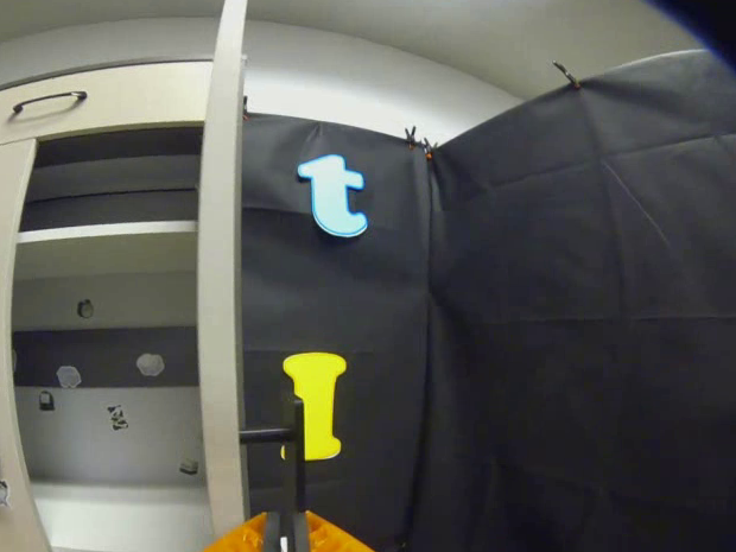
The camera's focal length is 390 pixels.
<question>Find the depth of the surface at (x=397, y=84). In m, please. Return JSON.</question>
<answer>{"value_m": 1.189}</answer>
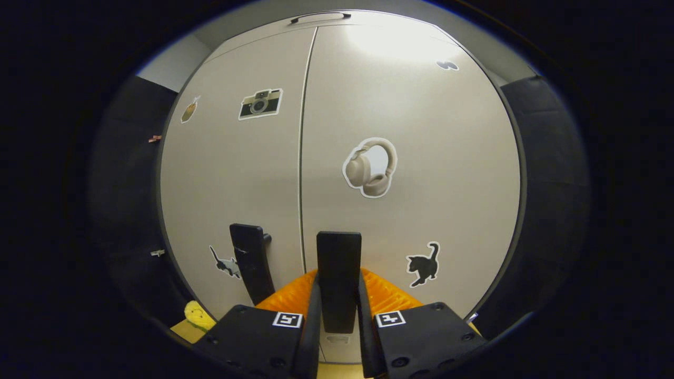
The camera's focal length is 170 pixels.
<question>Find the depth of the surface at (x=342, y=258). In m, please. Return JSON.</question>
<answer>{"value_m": 0.106}</answer>
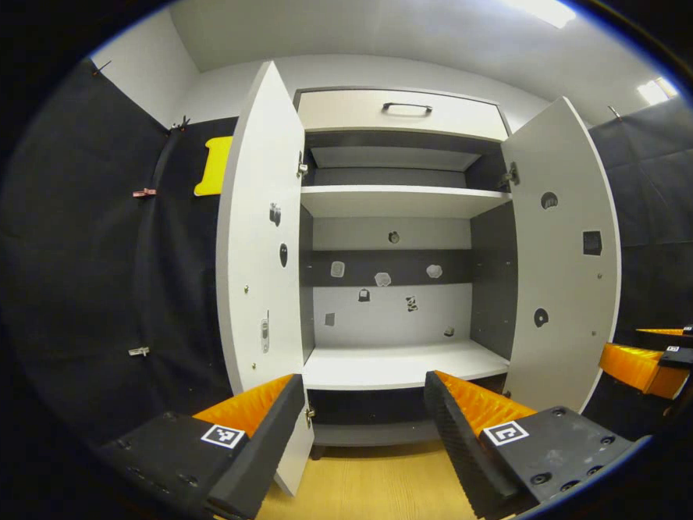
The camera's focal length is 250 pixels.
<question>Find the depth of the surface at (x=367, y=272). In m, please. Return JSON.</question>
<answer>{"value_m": 0.775}</answer>
